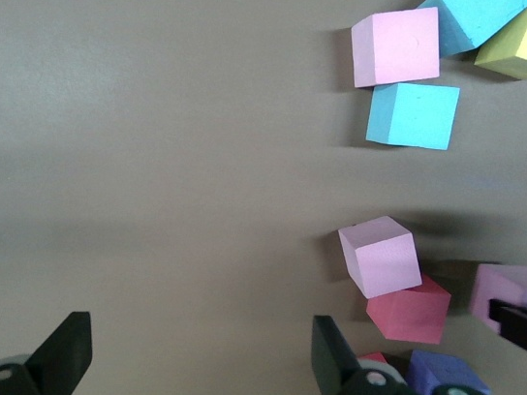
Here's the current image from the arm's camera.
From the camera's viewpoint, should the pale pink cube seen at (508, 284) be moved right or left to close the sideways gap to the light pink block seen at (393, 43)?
left

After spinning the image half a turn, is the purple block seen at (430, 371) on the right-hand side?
no

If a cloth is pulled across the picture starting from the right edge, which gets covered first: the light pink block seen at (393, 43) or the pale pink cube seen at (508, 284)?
the pale pink cube

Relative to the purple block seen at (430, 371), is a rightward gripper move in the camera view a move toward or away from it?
toward

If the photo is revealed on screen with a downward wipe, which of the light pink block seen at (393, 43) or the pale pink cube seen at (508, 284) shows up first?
the light pink block

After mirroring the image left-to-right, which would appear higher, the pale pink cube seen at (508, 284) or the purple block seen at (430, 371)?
the pale pink cube

